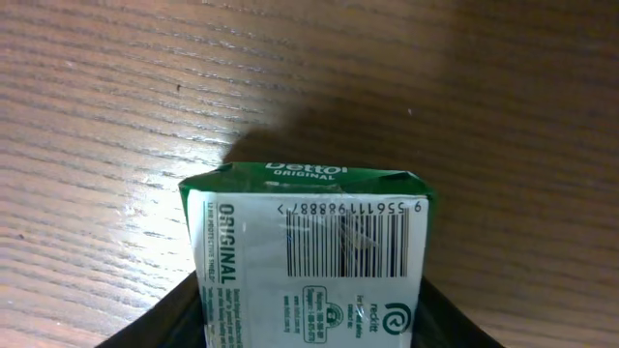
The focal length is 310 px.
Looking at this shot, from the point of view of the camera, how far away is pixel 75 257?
103 millimetres

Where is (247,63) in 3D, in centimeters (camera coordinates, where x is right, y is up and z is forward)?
(-1.6, 2.9, 8.4)

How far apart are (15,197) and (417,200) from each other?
0.120 metres

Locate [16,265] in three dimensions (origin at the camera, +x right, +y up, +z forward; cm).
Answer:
(-9.8, -3.1, 10.5)

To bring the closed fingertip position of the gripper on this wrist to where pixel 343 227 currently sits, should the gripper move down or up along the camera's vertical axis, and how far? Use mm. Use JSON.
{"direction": "up", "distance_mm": 24}

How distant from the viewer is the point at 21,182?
0.097m

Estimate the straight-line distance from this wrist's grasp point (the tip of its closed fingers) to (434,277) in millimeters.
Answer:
40

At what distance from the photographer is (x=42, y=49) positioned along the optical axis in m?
0.086

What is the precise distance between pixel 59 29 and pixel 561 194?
14.7 cm

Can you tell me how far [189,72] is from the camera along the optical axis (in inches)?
3.37

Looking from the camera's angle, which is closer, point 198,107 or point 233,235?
point 233,235

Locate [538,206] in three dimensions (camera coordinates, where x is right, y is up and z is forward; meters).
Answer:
(0.066, -0.010, 0.089)

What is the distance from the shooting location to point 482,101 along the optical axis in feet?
0.271

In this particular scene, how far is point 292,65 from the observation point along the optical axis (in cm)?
8.3

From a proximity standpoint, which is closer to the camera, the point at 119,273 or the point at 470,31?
the point at 470,31

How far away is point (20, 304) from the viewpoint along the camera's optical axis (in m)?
0.109

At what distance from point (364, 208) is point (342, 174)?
1.6 cm

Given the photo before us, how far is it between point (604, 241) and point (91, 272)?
160 millimetres

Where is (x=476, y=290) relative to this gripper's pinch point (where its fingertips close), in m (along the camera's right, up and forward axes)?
(0.053, -0.002, 0.002)

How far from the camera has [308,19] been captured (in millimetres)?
80

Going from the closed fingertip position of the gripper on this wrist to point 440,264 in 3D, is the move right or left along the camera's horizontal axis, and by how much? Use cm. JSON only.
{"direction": "right", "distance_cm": 4.1}

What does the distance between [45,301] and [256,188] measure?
99mm

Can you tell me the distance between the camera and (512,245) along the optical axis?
0.093m

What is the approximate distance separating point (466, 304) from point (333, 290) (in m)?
0.057
